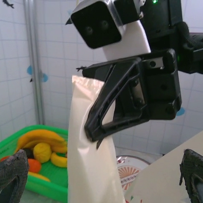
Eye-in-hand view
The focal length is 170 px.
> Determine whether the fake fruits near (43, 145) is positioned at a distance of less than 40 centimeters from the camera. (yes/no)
no
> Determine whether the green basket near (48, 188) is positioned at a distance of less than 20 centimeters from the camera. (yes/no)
no
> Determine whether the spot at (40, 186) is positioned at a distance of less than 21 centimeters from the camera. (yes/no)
no
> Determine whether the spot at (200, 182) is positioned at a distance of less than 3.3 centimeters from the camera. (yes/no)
no
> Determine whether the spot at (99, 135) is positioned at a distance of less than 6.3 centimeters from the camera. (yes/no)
no
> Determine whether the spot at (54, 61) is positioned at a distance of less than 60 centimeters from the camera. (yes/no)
no
